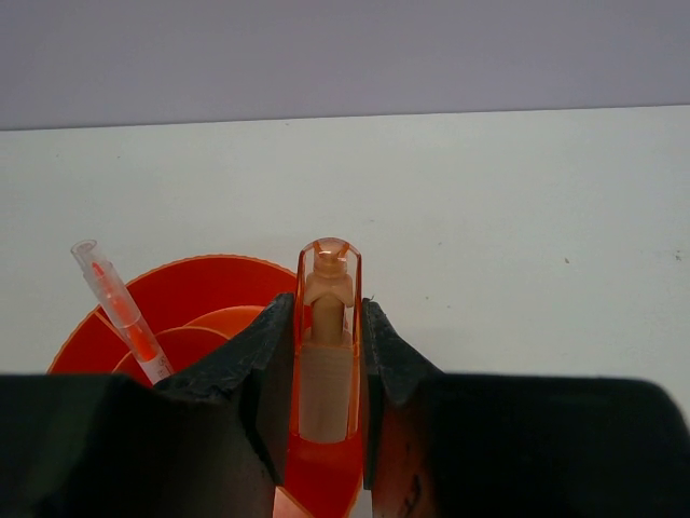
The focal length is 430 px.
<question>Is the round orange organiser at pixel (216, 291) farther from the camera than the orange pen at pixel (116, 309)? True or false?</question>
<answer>True</answer>
